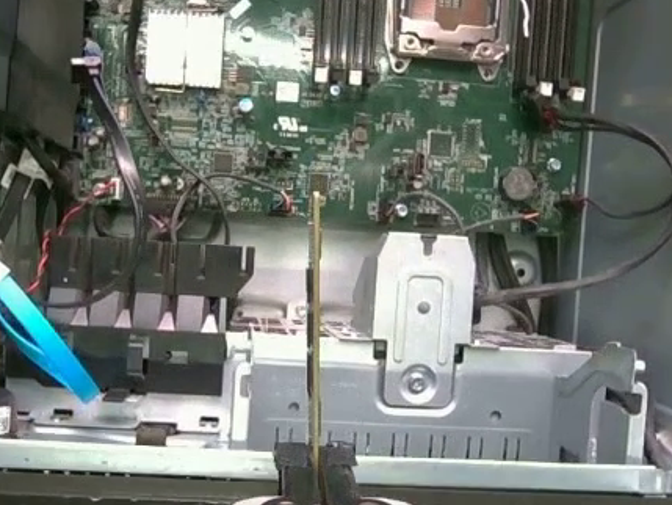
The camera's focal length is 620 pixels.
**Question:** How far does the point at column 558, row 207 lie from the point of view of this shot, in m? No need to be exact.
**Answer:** 0.40m or so.

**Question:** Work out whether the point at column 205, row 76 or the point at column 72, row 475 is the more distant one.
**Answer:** the point at column 205, row 76

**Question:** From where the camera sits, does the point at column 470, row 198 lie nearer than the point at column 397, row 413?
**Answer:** no

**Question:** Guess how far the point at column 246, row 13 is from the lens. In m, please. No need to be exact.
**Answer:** I'd estimate 0.37m.

